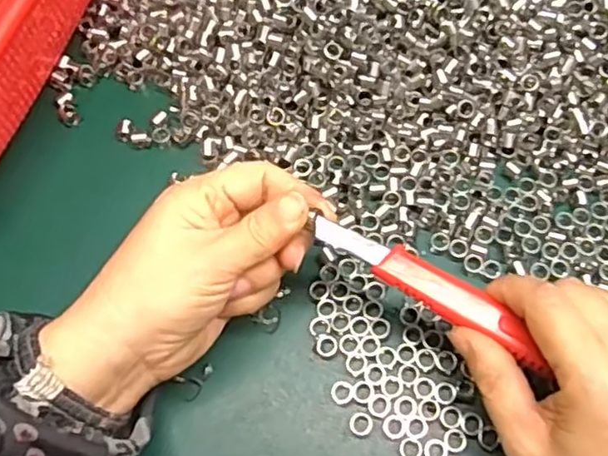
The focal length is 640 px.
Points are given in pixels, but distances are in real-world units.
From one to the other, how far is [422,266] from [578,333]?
71 mm

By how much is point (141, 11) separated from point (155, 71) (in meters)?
0.041

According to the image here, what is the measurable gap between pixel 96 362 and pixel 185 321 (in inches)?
1.40

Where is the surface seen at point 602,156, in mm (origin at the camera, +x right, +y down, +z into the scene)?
(171, -41, 341)

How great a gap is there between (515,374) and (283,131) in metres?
0.190

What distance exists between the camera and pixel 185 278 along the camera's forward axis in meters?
0.267

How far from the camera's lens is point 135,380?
0.283 meters

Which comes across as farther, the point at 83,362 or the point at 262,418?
the point at 262,418

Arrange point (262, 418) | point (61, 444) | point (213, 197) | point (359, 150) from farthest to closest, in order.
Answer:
point (359, 150) → point (262, 418) → point (213, 197) → point (61, 444)

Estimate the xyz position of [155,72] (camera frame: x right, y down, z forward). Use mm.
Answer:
(-86, -94, 395)

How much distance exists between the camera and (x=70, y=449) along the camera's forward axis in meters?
0.260

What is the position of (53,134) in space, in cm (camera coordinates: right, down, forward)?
(-14.2, -5.6, 39.4)

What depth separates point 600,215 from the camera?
33.0cm

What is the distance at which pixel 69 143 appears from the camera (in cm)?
39.2

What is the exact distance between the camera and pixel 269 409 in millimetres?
318

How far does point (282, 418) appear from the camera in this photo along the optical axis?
31.5 cm

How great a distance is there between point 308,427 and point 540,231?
156 mm

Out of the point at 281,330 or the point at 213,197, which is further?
the point at 281,330

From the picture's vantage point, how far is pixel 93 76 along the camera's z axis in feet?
1.331

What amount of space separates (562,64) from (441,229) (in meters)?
0.120

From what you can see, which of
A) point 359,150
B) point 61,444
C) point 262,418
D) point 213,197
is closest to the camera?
point 61,444

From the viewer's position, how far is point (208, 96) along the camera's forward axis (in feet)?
1.239
